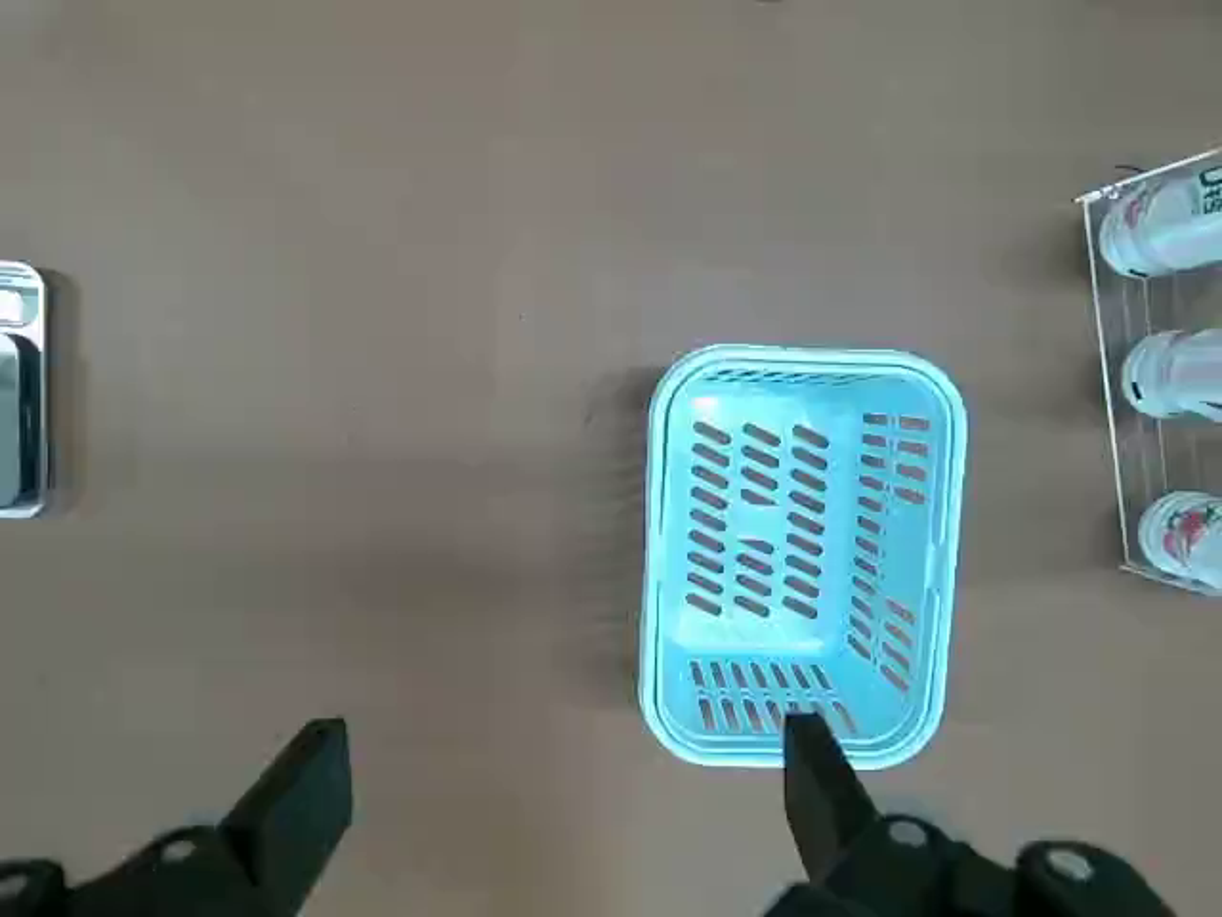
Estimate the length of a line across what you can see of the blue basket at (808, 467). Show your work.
Real size ≈ 19.7 cm
Edges: (648, 552), (953, 564)
Apparent size = sqrt((953 - 648)^2 + (564 - 552)^2) = 305 px
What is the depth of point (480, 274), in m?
0.600
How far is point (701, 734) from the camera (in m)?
0.512
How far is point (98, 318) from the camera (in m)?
0.600
